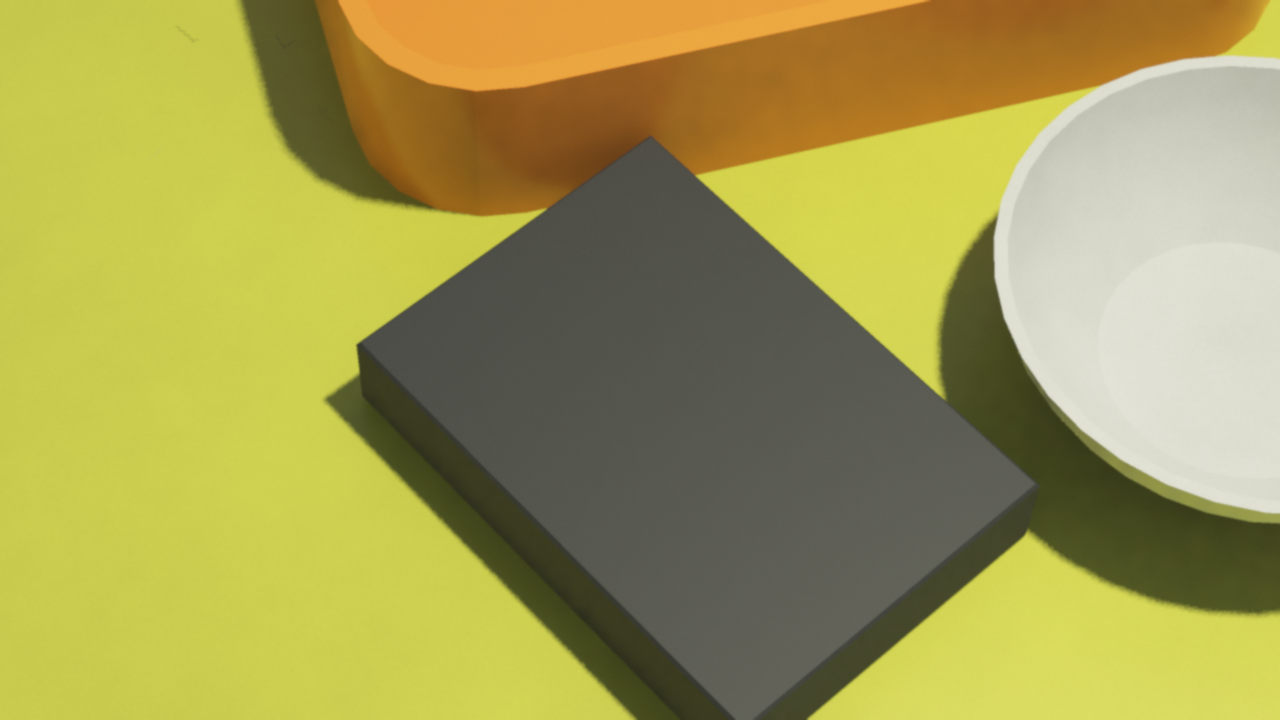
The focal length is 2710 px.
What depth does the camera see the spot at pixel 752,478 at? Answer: ~590mm
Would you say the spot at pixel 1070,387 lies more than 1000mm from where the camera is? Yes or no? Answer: No
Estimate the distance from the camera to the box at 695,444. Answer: ~594mm
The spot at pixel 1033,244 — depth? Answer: ~624mm
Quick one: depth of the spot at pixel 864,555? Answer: ~580mm
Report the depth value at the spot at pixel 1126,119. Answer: ~636mm
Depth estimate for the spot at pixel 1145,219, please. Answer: ~646mm
